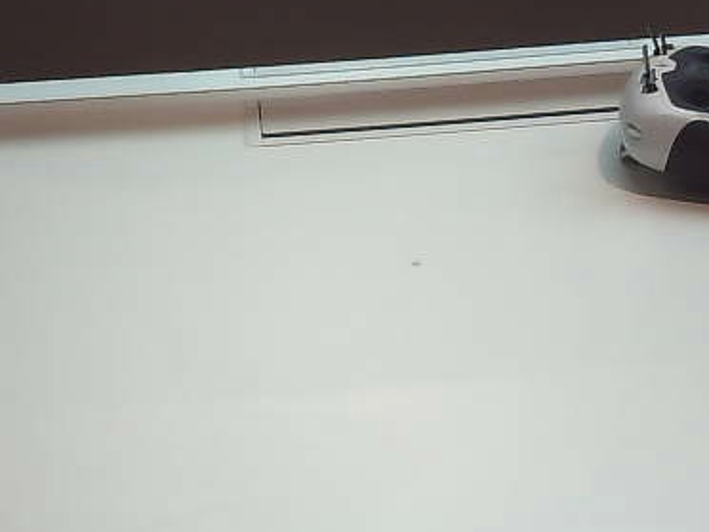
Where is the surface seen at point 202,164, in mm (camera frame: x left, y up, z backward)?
(111, 74, -632)

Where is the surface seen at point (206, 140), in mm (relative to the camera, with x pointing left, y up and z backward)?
(116, 99, -677)

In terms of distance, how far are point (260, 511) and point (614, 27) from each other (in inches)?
25.02

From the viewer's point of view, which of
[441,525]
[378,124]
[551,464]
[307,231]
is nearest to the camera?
[441,525]

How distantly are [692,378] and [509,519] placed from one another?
125 millimetres

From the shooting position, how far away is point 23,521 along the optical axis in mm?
315

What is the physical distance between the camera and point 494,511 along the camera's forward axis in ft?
1.037

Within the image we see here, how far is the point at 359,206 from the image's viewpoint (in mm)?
558

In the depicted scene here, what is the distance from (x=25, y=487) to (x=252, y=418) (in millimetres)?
95

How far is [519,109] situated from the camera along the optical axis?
2.353ft

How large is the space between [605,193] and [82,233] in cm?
33.2

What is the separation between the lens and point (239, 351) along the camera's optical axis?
0.413m

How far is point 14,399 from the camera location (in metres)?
0.383

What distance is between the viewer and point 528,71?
31.85 inches

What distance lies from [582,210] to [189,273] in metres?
0.243

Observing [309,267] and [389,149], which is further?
[389,149]

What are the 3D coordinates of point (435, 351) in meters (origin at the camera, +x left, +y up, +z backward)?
(-0.038, -0.041, -0.410)

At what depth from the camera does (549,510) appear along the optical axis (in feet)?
1.039

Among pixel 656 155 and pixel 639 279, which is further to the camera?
pixel 656 155

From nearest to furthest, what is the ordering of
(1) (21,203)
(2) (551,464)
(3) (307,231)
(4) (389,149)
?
1. (2) (551,464)
2. (3) (307,231)
3. (1) (21,203)
4. (4) (389,149)

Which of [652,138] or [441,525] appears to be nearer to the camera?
[441,525]

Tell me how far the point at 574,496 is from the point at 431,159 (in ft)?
1.140

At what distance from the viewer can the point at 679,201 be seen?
0.553 metres
